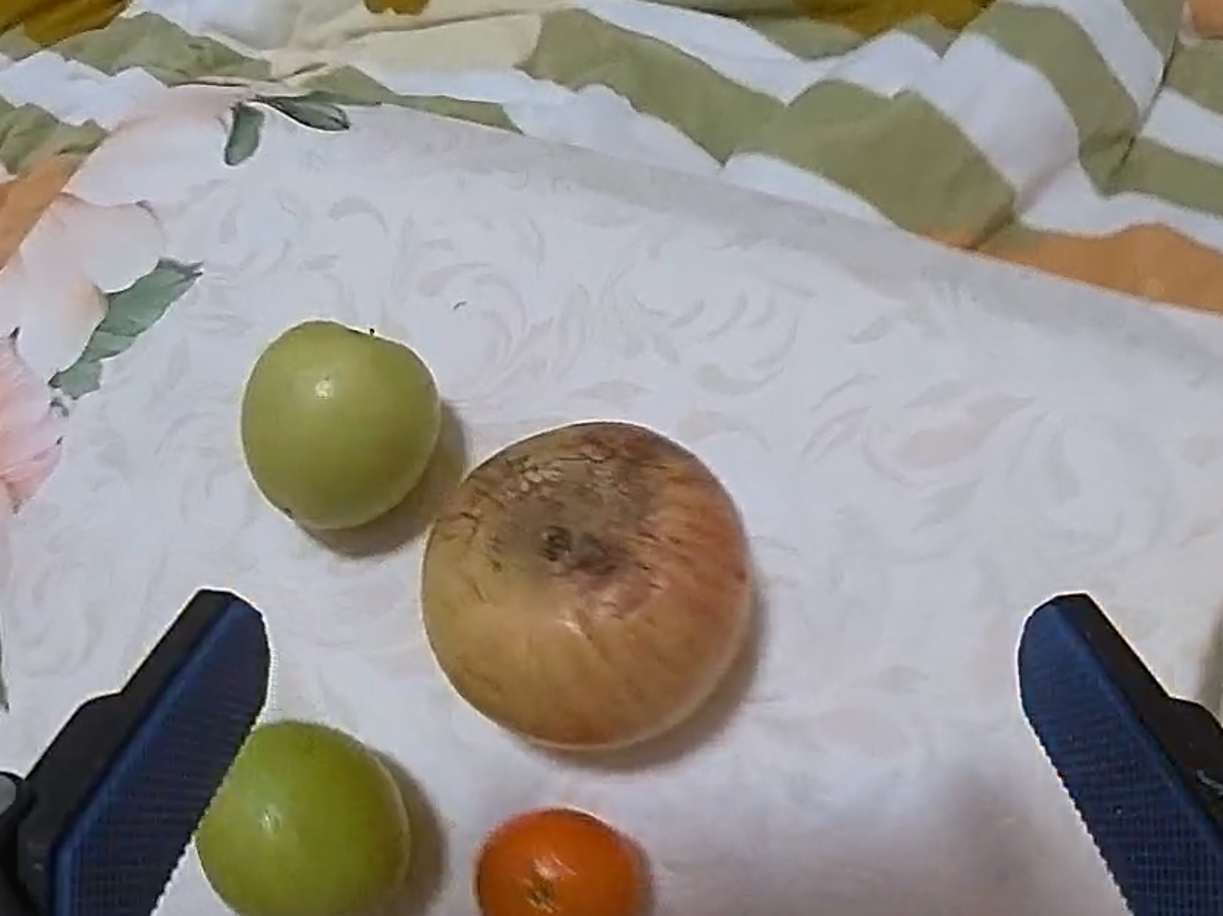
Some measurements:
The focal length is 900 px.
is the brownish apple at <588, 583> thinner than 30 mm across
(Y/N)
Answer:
N
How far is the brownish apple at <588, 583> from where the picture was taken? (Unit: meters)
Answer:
0.168
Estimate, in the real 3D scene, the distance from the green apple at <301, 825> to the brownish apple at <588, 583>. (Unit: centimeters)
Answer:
8.2
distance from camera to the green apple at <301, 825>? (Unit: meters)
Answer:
0.160
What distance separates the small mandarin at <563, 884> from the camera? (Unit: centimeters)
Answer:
16.5
